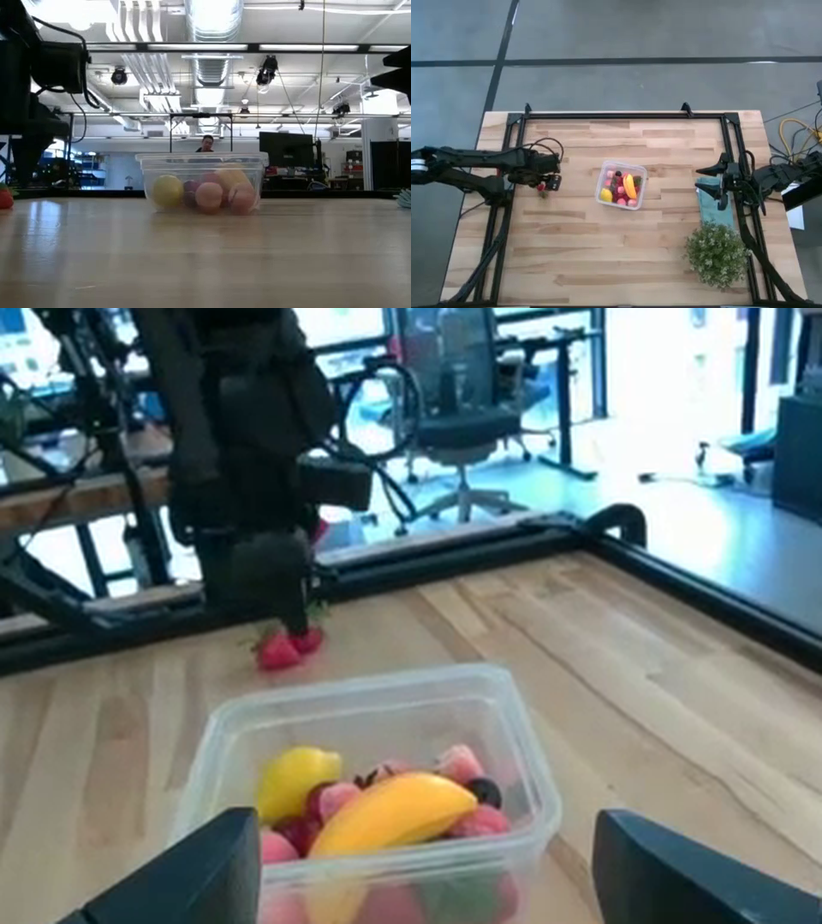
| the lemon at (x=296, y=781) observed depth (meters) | 0.418 |
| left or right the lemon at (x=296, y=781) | left |
